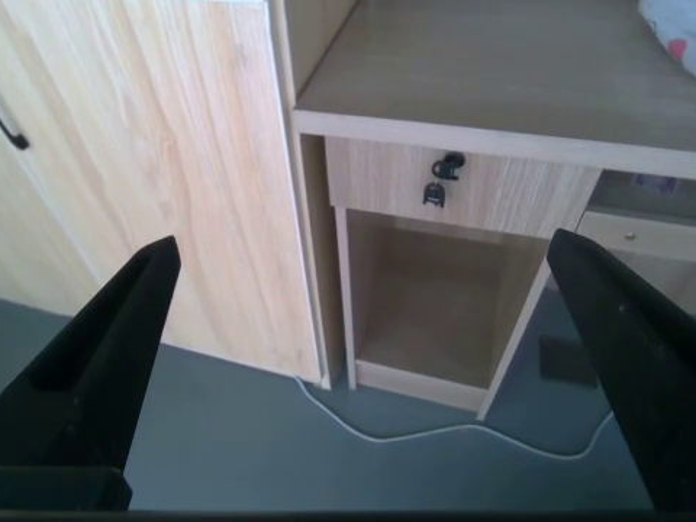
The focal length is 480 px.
How far back from the lens is pixel (403, 74), in meters?
approximately 0.551 m
How much extra depth does pixel (395, 448) have over pixel (31, 99), in meters?
approximately 0.379 m
From where this photo was taken, how far away is pixel (440, 119), in meters?
approximately 0.492 m
